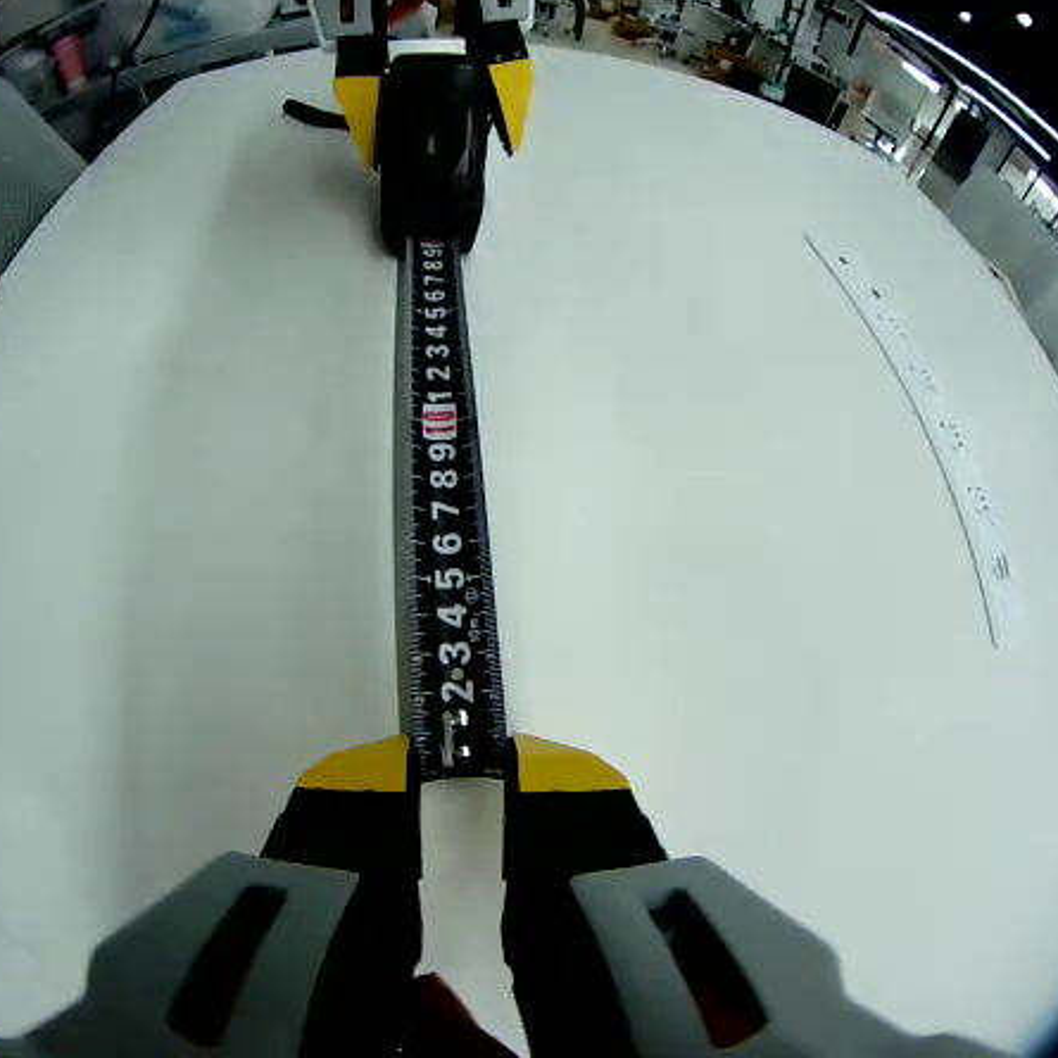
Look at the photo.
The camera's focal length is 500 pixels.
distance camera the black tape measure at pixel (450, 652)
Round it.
5 inches
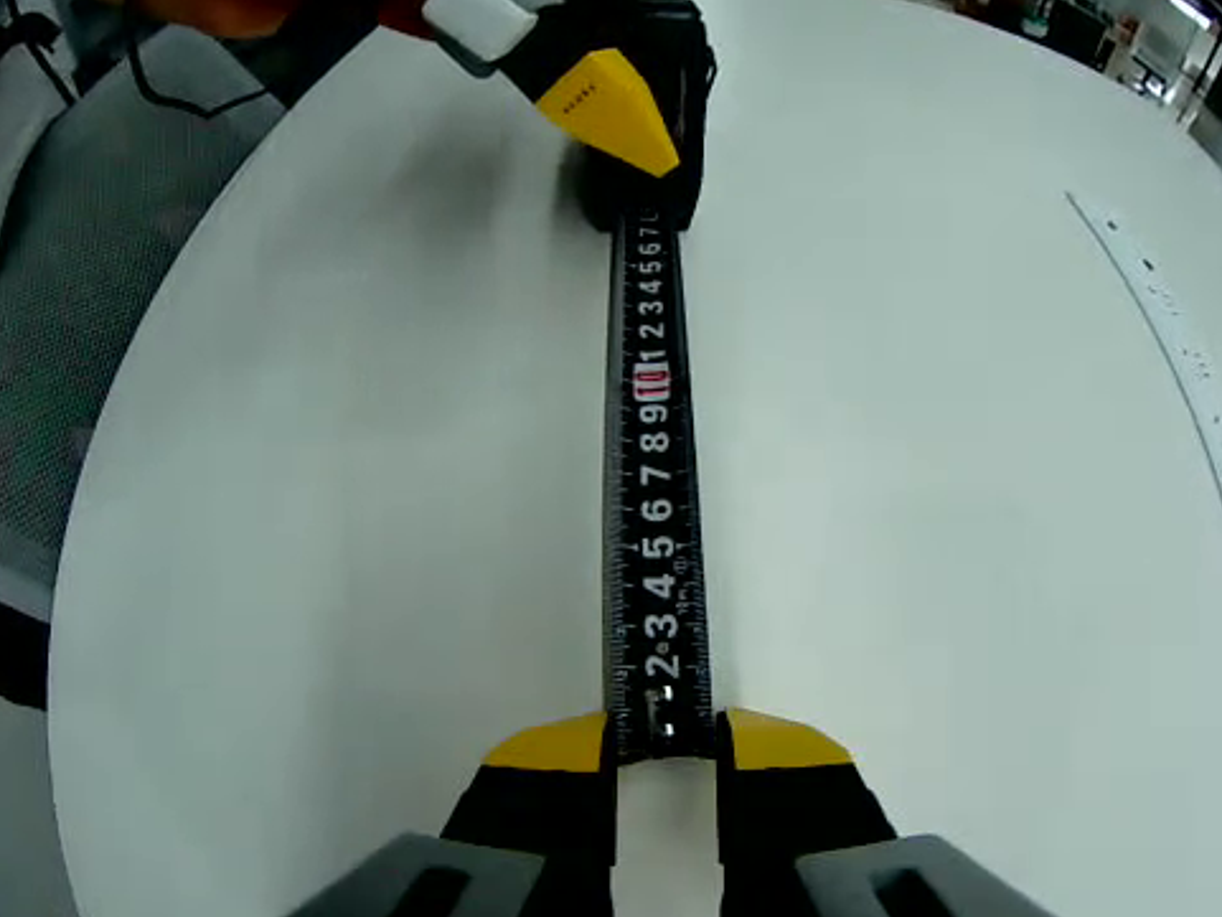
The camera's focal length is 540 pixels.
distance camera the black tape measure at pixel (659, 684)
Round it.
5 inches
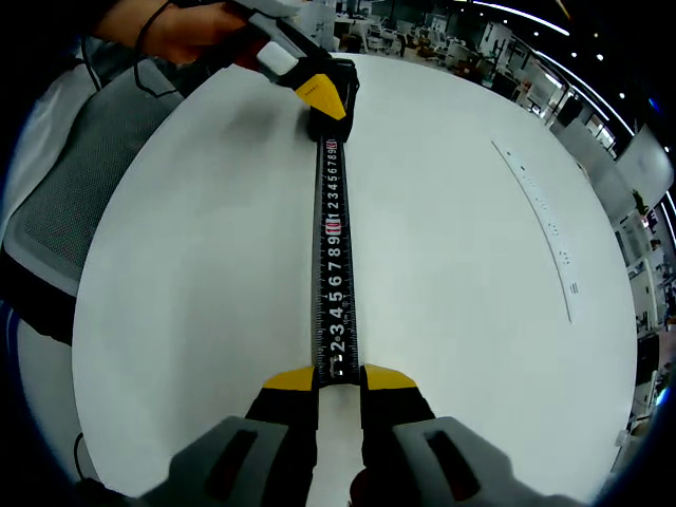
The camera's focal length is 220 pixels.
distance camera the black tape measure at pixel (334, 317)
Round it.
5 inches
